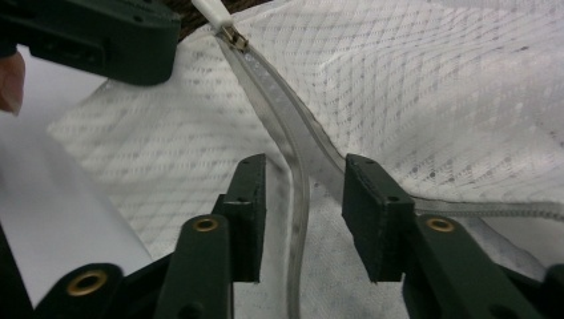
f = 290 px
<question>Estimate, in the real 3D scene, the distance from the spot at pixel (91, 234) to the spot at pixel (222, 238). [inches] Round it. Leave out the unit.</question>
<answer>5</answer>
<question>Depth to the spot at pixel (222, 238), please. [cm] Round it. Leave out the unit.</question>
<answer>6</answer>
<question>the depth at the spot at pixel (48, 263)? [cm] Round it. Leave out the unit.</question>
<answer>14</answer>
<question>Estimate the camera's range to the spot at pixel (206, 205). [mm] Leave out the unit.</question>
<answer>129</answer>
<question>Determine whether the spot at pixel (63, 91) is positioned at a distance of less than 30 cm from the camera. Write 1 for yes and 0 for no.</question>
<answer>1</answer>
